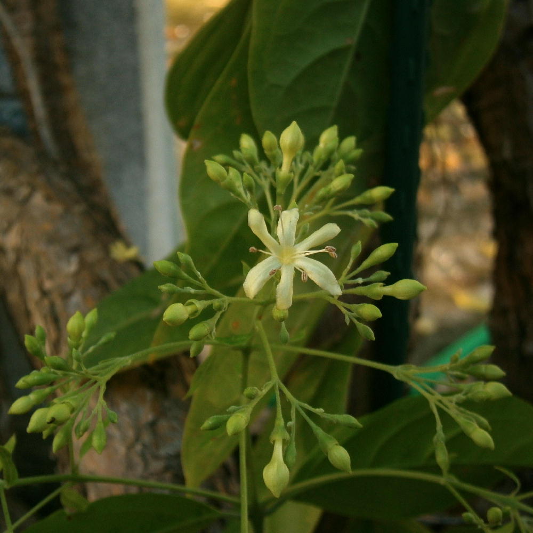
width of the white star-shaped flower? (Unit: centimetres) about 1.8 cm
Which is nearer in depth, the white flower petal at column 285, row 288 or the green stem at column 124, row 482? the white flower petal
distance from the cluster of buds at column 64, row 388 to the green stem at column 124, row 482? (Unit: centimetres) about 2.1 cm
